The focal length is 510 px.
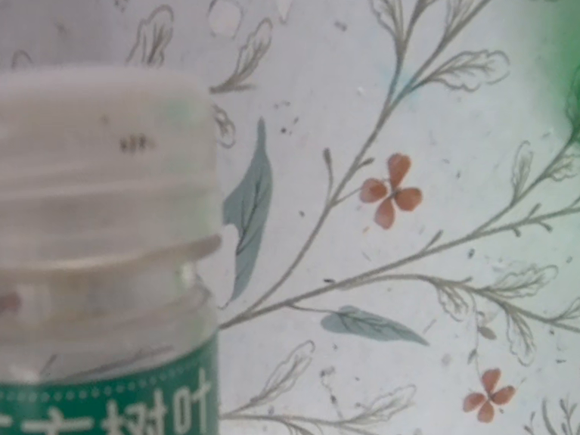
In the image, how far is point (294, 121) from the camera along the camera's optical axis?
0.110m

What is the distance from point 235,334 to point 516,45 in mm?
81

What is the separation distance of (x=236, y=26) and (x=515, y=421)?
0.404ft

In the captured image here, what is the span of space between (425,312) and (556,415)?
5.8 cm

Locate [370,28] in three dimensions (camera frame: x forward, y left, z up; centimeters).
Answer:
(11.5, -1.3, 3.3)

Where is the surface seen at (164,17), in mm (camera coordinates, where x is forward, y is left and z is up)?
(94, 23, 33)

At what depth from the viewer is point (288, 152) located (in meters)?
0.110

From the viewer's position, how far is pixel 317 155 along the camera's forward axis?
0.373 ft

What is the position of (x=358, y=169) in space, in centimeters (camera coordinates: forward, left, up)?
(11.9, -1.2, 0.9)

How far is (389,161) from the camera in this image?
0.402 ft

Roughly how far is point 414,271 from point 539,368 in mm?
51

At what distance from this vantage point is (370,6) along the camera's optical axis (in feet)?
0.373

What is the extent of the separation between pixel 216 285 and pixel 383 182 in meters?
0.042

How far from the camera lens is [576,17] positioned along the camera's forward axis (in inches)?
5.45

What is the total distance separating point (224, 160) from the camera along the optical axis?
10.4 cm

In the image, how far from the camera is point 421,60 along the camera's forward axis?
122 millimetres

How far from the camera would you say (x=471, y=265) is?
0.139m

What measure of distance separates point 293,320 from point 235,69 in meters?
0.051

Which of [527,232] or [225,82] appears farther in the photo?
[527,232]
